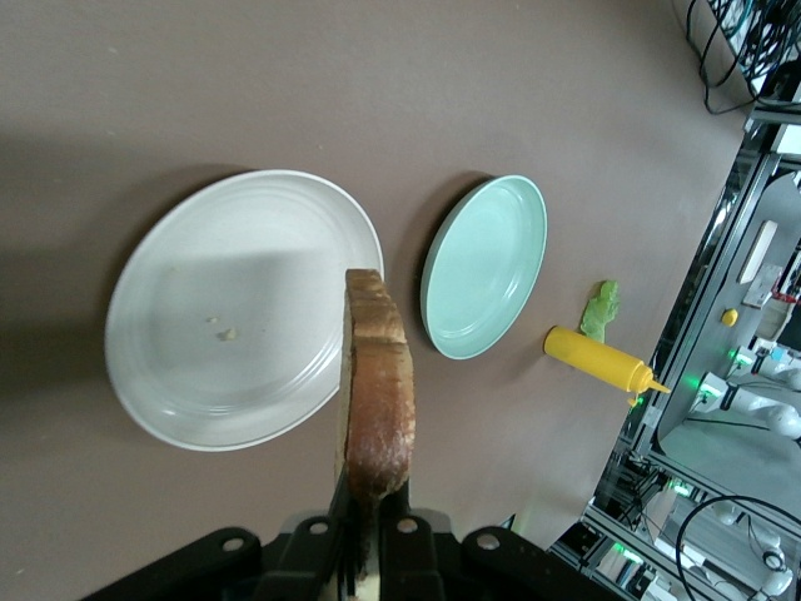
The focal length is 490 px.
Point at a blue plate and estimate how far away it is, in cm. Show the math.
Pixel: (488, 249)
Edges: (447, 355), (518, 175)
Apparent size = sqrt((518 - 447)**2 + (355 - 175)**2) = 193 px
Actual size ~ 19.6 cm
Distance from the camera = focal length * actual size / apparent size = 490 * 19.6 / 193 = 49.8 cm
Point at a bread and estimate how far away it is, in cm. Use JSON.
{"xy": [377, 387], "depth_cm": 13.2}
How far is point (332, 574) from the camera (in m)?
0.103
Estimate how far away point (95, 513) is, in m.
0.314
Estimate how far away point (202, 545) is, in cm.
11.0
